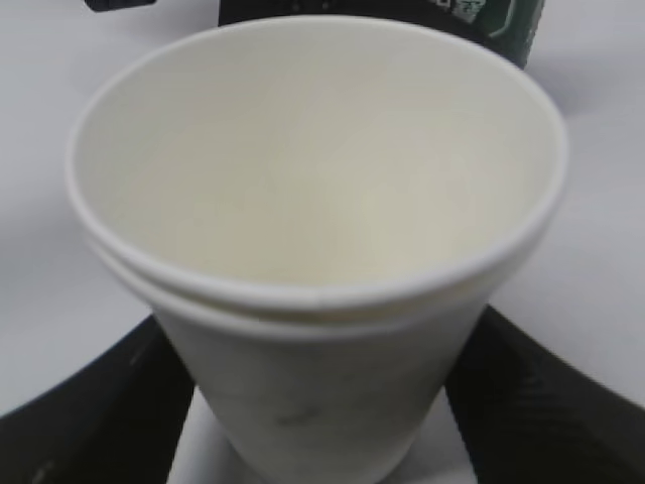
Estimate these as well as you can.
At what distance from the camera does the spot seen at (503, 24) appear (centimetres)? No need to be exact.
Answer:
It's about 20 centimeters away.
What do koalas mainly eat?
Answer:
Koalas mainly eat eucalyptus leaves.
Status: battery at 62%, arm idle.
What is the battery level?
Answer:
The battery level is 62%.
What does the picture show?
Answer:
A close-up of an empty white cup between two dark gripper fingers, over a pale surface with a dark and green object behind it.
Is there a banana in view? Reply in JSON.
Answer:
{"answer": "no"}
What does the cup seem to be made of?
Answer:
The cup seems to be made of paper or thin plastic.
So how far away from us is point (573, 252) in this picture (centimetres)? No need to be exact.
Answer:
It's roughly 18 centimeters from the lens.
